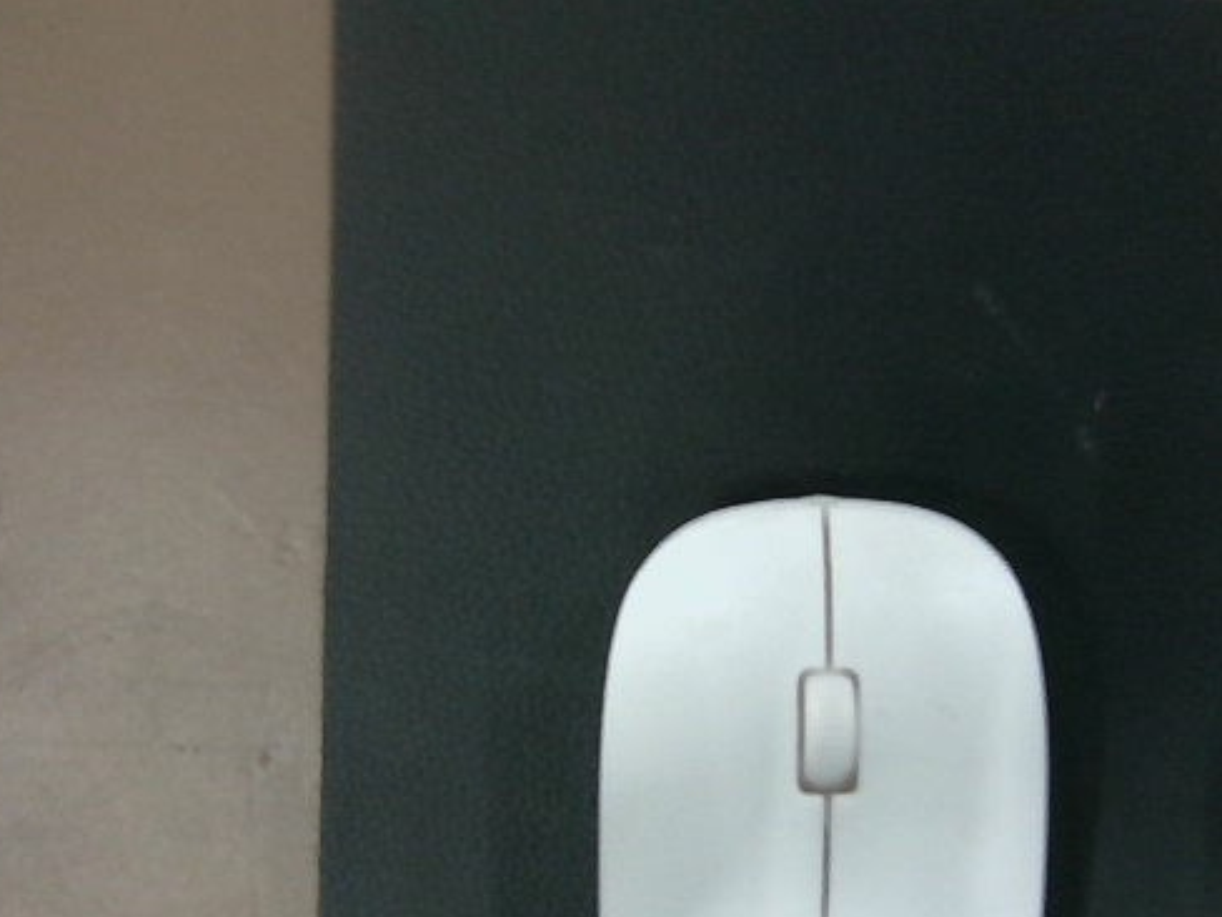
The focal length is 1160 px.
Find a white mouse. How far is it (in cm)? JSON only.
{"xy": [827, 707], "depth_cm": 14.9}
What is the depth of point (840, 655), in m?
0.15
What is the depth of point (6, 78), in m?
0.15
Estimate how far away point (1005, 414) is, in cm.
16.3
